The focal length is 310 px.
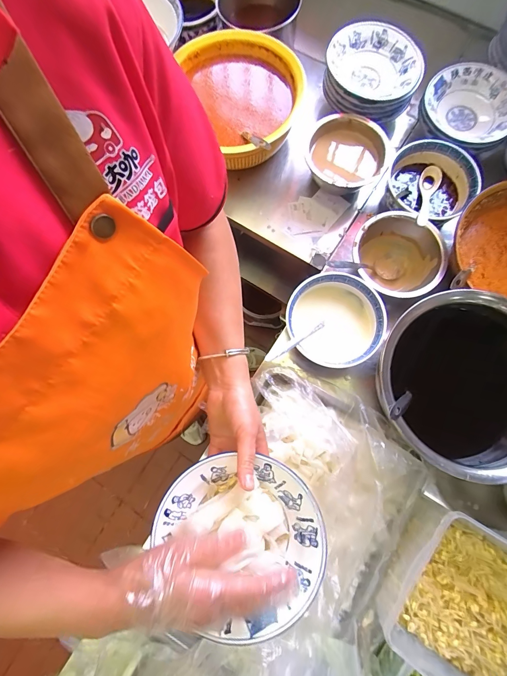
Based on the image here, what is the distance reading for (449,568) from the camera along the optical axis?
0.543 metres

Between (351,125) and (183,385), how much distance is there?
2.289ft

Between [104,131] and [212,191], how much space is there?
0.161 m

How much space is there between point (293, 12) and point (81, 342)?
937 millimetres

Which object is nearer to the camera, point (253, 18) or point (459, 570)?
point (459, 570)

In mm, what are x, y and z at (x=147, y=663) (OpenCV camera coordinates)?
(-165, 508, 490)

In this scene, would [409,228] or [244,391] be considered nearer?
[244,391]

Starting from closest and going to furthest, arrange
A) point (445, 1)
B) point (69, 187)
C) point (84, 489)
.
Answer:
point (69, 187) → point (445, 1) → point (84, 489)

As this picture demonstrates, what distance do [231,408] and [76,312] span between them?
0.797 ft

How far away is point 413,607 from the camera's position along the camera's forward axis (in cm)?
52.3

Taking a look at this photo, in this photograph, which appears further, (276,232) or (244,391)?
(276,232)

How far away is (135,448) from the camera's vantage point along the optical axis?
0.367m

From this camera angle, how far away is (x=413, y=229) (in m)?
0.641

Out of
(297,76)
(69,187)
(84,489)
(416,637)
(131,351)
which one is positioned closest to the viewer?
(69,187)

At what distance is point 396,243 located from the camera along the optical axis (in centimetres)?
66.1

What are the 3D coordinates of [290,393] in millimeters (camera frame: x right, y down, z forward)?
(69, 104, 591)

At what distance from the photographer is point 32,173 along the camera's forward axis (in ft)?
0.512

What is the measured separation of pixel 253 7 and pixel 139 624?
3.982 feet

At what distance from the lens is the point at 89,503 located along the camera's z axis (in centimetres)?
125.7

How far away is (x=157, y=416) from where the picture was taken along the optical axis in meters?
0.336

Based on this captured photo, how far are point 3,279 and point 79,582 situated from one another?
28.8cm

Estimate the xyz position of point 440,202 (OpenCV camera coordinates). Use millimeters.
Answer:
(414, -299, 693)

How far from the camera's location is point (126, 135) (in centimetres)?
17.8
